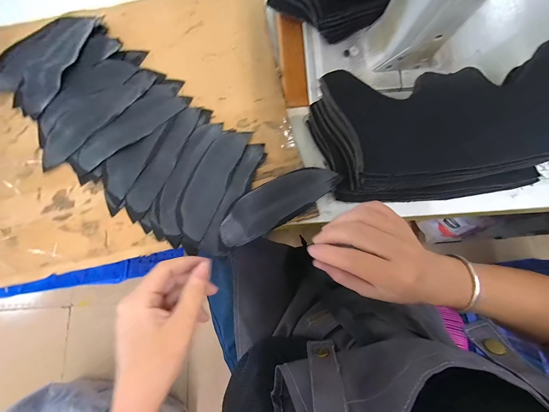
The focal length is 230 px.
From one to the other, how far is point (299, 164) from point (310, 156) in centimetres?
2.2

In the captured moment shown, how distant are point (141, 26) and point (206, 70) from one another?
11.4 centimetres

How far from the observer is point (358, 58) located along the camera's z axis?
28.8 cm

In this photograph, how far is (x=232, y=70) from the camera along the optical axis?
30.4cm

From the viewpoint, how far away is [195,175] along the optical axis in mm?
272

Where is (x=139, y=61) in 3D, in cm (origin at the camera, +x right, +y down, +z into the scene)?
(-17.6, -18.9, 30.5)

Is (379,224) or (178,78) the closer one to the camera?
(379,224)

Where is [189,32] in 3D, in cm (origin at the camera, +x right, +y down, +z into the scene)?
(-11.5, -23.6, 31.7)

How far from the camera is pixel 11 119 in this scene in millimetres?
291

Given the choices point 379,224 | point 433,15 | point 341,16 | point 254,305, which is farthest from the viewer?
point 254,305

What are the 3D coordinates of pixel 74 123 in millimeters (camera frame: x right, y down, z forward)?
(-245, -101, 284)

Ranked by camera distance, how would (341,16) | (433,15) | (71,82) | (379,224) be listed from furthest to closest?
(71,82)
(341,16)
(433,15)
(379,224)

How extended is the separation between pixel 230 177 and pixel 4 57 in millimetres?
350

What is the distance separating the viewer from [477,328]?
0.248m

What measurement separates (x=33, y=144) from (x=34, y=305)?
1122 mm

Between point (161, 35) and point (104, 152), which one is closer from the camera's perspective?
point (104, 152)

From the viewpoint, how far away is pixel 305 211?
267 mm

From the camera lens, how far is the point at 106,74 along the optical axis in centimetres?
29.6

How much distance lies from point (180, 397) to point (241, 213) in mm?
1036

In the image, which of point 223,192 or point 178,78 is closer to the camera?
point 223,192

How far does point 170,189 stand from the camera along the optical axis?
26.8 centimetres

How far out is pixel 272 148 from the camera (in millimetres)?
281

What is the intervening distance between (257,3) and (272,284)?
16.85 inches
